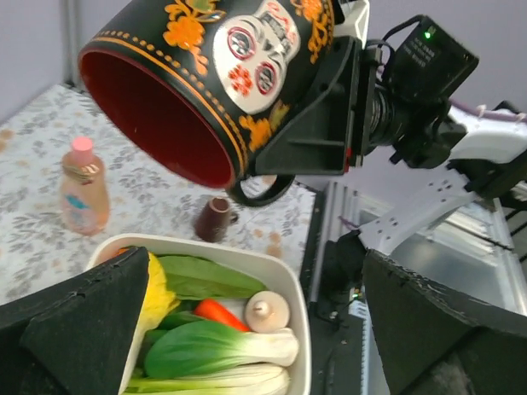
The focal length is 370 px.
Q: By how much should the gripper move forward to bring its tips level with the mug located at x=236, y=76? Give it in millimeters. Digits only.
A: 76
